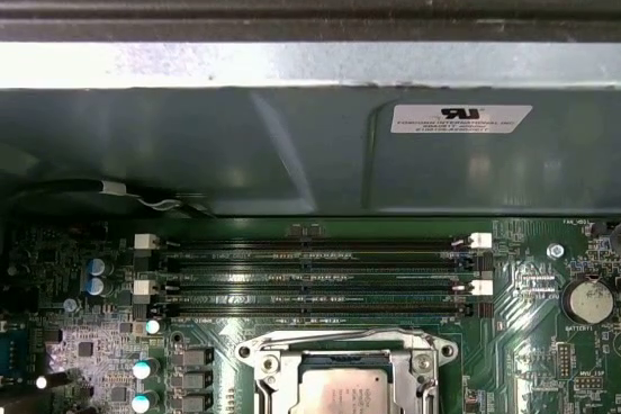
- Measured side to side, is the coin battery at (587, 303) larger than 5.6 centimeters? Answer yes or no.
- no
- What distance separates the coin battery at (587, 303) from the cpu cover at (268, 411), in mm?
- 154 millimeters
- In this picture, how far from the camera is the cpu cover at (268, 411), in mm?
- 200 millimeters
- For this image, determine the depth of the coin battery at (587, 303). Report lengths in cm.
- 20.4 centimeters
